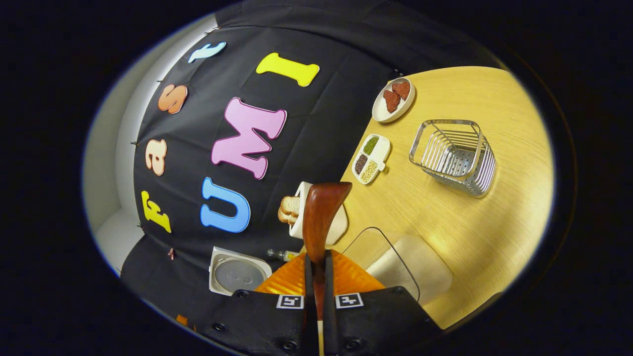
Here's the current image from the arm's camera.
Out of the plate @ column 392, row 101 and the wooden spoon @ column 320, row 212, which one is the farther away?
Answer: The plate.
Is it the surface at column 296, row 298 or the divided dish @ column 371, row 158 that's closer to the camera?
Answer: The surface at column 296, row 298.
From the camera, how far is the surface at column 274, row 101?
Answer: 59.8 cm.
